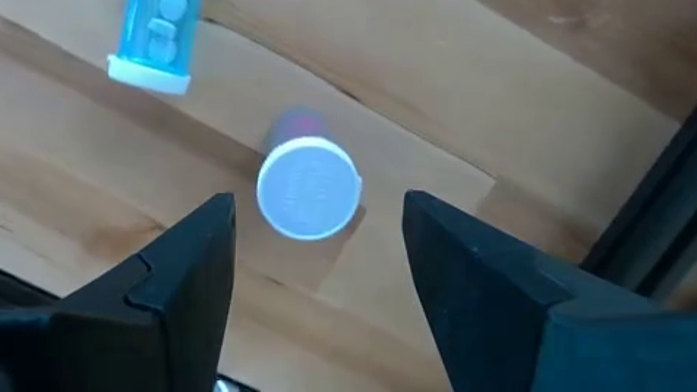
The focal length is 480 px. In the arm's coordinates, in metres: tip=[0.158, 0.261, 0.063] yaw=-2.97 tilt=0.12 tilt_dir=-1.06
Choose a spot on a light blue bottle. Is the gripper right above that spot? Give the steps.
Light blue bottle: at (150, 62)
Where the gripper would land: (326, 188)
Error right in the image ≈ -0.058 m
Error up in the image ≈ 0.027 m
Image right, in the arm's axes = (cos(yaw), sin(yaw)) = (cos(-2.97), sin(-2.97)) = (-0.985, -0.171)
Image up, in the arm's axes = (-sin(yaw), cos(yaw)) = (0.171, -0.985)
Move = error right × image right + error up × image up = -0.058 × (-0.985, -0.171) + 0.027 × (0.171, -0.985) = (0.062, -0.017) m
Target = tip + move = (0.158, 0.261) + (0.062, -0.017) = (0.220, 0.244) m
Length of the move = √(0.062² + (-0.017)²) = 0.064 m
Lined up (within 0.02 m)? 0.064 ≥ 0.02, so no
